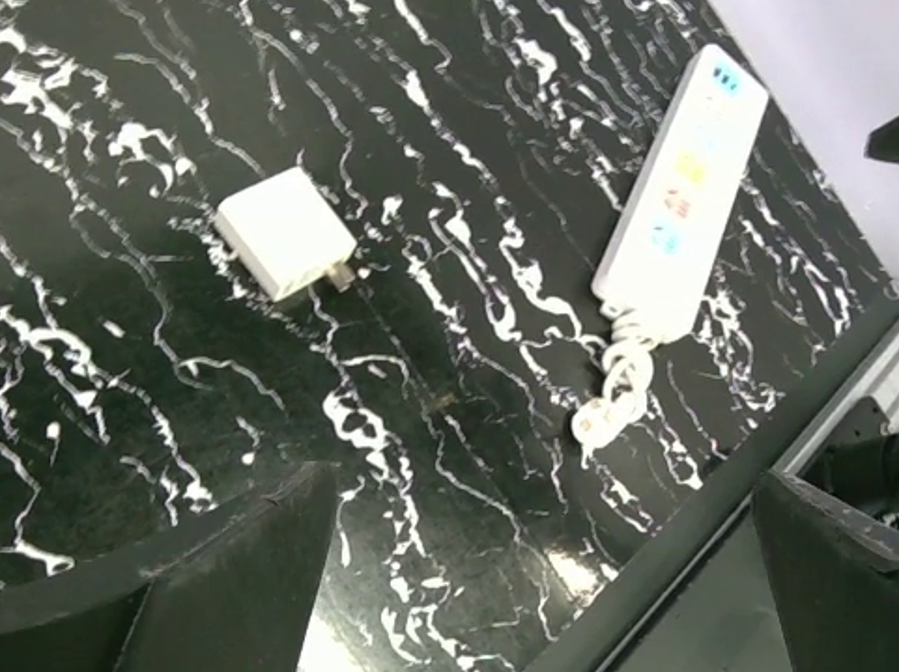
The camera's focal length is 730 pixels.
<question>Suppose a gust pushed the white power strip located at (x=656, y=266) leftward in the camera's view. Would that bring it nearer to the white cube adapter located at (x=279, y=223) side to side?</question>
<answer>yes</answer>
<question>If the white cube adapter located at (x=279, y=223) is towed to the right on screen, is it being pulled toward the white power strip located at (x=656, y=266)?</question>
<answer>yes</answer>
